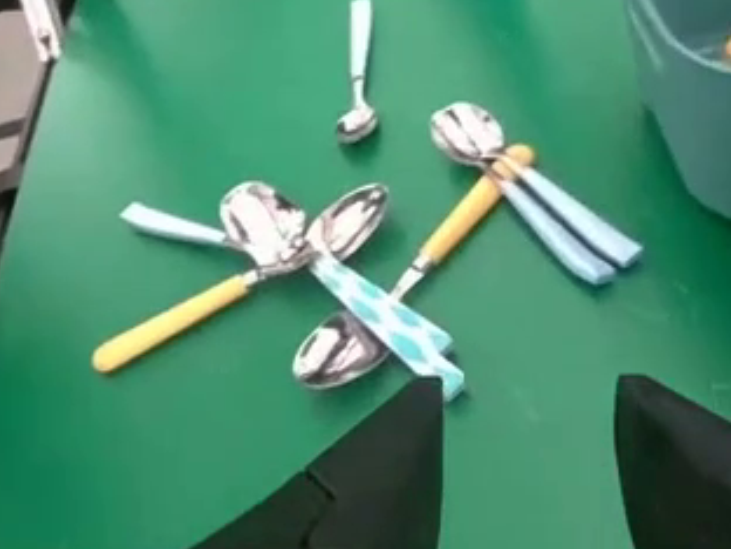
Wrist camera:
Depth to the spot at (5, 144), please.
225.4 centimeters.
The spot at (523, 336) — depth?
37.4 centimeters.
In the actual world, the spot at (523, 336) is how far from the spot at (41, 414)?
27.2 centimeters.
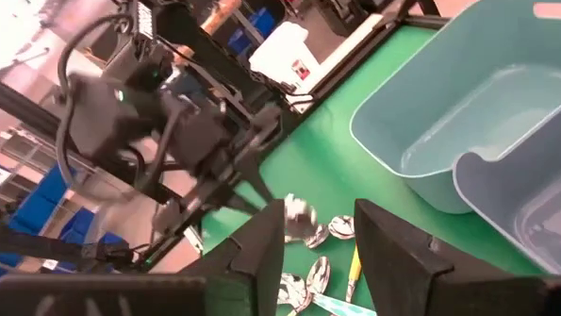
Depth to the spot at (160, 270), please.
82.9 centimeters.
The spot at (336, 294) — depth?
41.5 centimeters.
In the actual world, the spot at (336, 294) is how far from the spot at (354, 123)?
24.0 centimeters.
